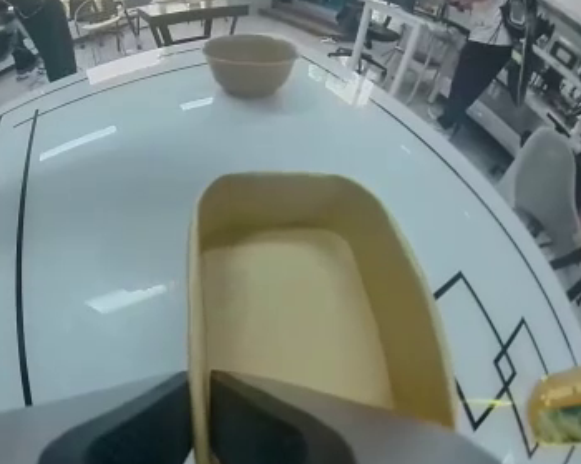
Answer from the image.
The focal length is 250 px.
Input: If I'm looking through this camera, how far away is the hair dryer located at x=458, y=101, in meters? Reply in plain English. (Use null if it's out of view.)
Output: null
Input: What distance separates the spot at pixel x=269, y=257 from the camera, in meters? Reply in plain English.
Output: Maybe 0.16 m.
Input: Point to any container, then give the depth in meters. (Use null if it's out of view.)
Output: x=311, y=310, 0.16 m
